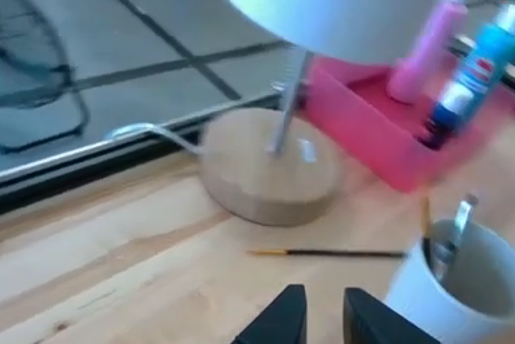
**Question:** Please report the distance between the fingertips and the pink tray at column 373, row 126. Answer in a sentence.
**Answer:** Measured at the fingertips, my distance to the pink tray at column 373, row 126 is 39.7cm.

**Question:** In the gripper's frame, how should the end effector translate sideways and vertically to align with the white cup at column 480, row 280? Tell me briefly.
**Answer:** Move 13.1cm to the right and 8.1cm down.

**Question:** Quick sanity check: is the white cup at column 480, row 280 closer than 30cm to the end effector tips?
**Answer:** Yep

